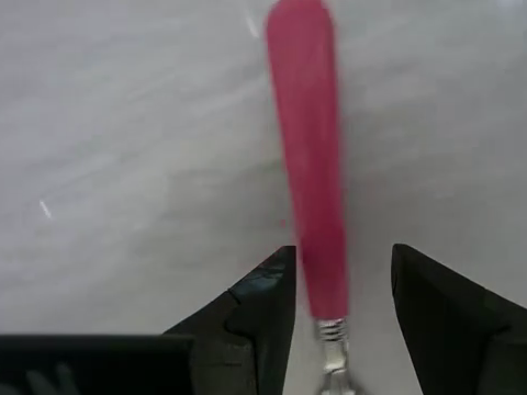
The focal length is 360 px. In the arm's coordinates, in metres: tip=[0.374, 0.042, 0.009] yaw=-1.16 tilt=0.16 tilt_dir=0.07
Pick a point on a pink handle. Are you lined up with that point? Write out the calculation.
Pink handle: at (299, 25)
Where the gripper would land: (336, 257)
Offset right in the picture ≈ -0.011 m
Offset up in the picture ≈ 0.069 m
Picture right, in the arm's axes = (cos(yaw), sin(yaw)) = (cos(-1.16), sin(-1.16)) = (0.399, -0.917)
Picture up, in the arm's axes = (-sin(yaw), cos(yaw)) = (0.917, 0.399)
Move = offset right × picture right + offset up × picture up = -0.011 × (0.399, -0.917) + 0.069 × (0.917, 0.399) = (0.059, 0.038) m
Target = tip + move = (0.374, 0.042) + (0.059, 0.038) = (0.433, 0.080) m
Length of the move = √(0.059² + 0.038²) = 0.070 m
Lined up (within 0.02 m)? 0.070 ≥ 0.02, so no
